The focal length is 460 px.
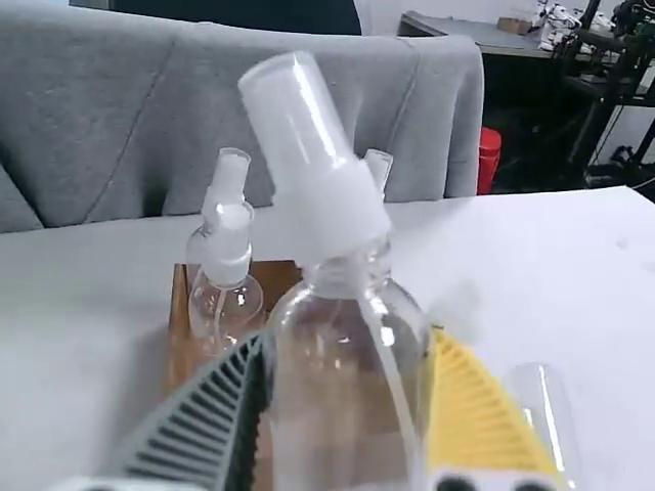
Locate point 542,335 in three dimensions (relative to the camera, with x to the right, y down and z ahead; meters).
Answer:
(0.172, 0.071, 0.375)

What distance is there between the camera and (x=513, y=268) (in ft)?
1.470

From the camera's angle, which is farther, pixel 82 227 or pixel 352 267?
pixel 82 227

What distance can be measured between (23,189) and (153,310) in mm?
180

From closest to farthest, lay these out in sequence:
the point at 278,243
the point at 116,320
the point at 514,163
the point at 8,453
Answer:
the point at 8,453, the point at 116,320, the point at 278,243, the point at 514,163

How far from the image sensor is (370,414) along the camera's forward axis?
3.82 inches

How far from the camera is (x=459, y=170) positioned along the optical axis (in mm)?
554

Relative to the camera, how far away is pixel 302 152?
93mm

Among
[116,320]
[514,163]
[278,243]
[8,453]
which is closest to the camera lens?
[8,453]

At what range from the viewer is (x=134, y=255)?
41.9 cm

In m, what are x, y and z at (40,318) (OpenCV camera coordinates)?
(-0.217, 0.054, 0.349)

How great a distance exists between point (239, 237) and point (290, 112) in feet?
0.488

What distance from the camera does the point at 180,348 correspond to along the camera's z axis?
0.296 m

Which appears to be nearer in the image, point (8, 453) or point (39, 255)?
point (8, 453)

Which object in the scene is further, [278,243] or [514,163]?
[514,163]

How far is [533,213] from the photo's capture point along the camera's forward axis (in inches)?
21.28

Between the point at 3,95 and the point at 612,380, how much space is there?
0.507 m

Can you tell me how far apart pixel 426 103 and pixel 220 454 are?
0.457 m

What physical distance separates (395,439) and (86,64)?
376 millimetres

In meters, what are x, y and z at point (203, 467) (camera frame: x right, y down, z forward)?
(-0.022, 0.038, 0.080)

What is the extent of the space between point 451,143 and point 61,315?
0.424m

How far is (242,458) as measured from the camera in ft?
0.281

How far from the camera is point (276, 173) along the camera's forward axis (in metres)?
0.096
